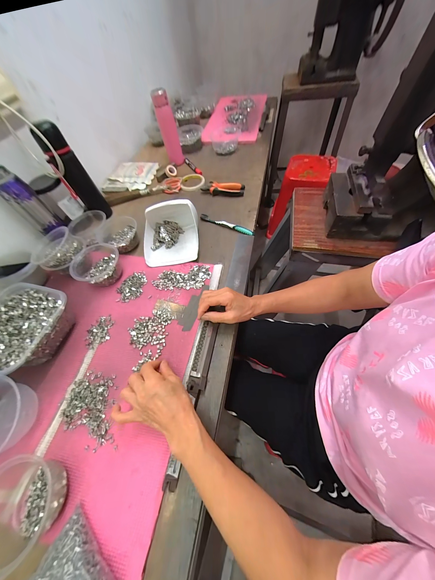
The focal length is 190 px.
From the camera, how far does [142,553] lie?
25.5 centimetres

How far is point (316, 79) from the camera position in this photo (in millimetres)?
1087

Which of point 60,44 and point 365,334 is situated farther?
point 60,44

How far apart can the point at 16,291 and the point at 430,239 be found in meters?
0.76

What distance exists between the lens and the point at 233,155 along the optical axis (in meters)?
0.81

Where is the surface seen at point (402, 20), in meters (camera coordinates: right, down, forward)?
(1.013, -1.476, 1.046)

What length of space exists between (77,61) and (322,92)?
1.23 m

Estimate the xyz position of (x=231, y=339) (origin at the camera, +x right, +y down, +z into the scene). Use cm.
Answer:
(3.0, 10.4, 40.4)

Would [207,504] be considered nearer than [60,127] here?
Yes

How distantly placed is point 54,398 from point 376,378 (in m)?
0.55

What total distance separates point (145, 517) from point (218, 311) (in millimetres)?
321

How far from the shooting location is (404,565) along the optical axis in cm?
15.0

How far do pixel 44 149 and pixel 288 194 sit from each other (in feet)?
3.89

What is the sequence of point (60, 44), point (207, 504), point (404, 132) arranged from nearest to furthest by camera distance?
1. point (207, 504)
2. point (404, 132)
3. point (60, 44)

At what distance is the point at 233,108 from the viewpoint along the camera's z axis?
3.563 feet

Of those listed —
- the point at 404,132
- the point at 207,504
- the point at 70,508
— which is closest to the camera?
the point at 207,504

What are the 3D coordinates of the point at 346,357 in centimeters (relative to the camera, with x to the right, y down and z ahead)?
(23.6, 12.4, 34.9)

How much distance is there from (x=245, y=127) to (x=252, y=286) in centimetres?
83.2

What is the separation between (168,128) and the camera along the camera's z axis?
0.73 m

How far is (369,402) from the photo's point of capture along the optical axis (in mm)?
257

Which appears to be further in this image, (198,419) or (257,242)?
(257,242)

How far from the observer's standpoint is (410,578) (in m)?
0.14

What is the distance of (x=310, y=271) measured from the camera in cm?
64.4
